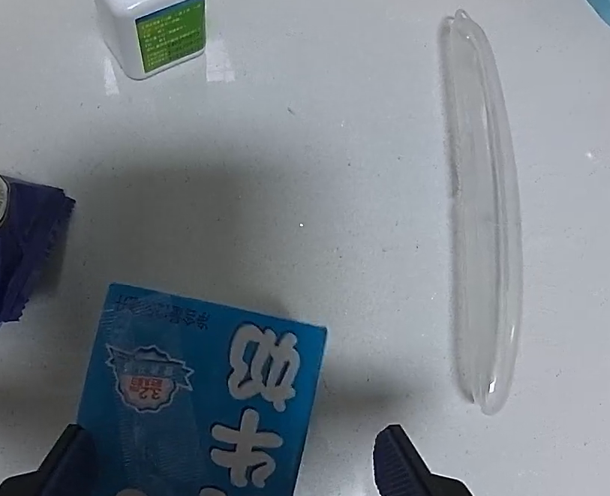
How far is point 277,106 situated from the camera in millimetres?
196

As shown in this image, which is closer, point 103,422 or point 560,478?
point 103,422

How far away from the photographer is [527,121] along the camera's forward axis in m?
0.225

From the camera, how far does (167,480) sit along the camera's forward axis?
9.8 cm

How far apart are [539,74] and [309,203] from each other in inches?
7.05

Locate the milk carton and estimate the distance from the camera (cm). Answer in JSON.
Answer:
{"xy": [196, 466], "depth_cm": 10.0}

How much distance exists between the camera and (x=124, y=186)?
17.2 centimetres

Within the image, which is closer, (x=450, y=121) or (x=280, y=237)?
(x=280, y=237)

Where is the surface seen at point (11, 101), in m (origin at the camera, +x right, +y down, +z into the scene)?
(-0.131, -0.074, 0.176)

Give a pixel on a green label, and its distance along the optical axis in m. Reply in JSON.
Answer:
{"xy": [172, 37], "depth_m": 0.174}

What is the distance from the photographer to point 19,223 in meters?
0.133

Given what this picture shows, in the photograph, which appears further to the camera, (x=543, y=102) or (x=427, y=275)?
(x=543, y=102)

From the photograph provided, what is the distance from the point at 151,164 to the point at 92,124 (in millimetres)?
35

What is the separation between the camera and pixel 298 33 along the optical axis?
8.38 inches

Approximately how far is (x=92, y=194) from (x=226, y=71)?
0.268ft

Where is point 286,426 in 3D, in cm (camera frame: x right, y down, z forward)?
(-0.4, 4.3, 10.5)

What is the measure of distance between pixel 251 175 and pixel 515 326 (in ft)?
0.420

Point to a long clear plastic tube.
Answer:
(483, 218)

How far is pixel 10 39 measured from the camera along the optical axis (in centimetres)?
18.8

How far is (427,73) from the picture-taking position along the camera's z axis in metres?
0.220
